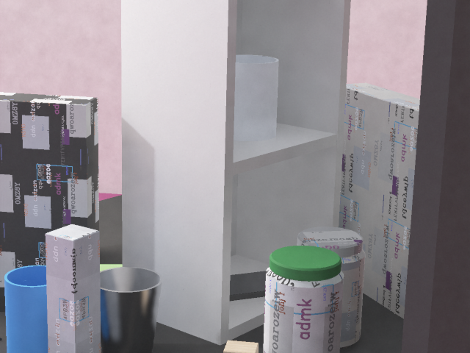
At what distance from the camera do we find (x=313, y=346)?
1.089 metres

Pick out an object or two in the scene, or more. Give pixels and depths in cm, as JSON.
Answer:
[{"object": "cup", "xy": [128, 309], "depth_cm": 113.9}]

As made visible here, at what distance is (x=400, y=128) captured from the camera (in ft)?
4.212

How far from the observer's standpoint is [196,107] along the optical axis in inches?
46.31

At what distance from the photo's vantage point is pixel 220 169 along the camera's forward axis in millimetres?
1170

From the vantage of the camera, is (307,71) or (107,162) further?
(107,162)

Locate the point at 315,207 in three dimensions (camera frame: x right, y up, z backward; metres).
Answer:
(0.112, -0.043, -1.391)

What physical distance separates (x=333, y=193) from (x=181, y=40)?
332 millimetres

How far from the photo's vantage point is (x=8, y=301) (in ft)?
3.708

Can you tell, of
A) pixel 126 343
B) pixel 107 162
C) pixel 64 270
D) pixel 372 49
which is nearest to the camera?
pixel 64 270

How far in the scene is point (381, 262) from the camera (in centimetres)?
135.2

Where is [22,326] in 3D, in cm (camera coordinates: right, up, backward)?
(-23.9, -16.9, -112.6)

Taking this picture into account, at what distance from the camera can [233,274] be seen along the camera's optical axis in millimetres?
1395

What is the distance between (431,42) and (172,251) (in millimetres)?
671

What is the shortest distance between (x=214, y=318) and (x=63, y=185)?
0.251 meters

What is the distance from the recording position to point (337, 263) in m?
1.089

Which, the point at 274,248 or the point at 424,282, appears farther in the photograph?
the point at 274,248

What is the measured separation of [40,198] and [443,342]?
0.691 meters
